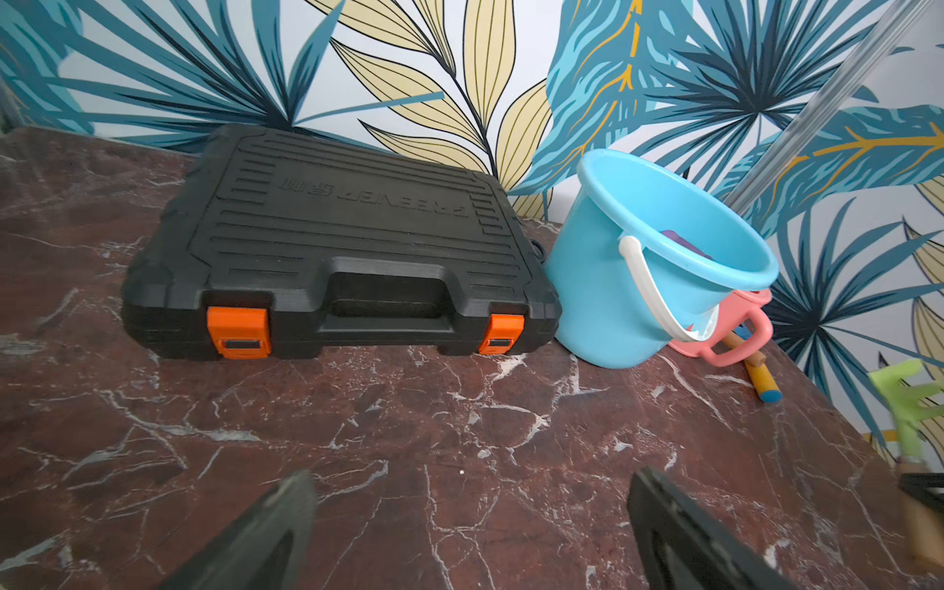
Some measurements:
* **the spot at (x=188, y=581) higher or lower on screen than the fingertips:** lower
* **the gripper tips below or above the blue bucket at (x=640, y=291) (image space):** below
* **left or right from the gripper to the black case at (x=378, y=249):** left
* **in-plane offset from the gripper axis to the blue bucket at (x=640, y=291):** 14.9 cm right, 4.1 cm down
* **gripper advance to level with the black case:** 23.8 cm
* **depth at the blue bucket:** 28.9 cm
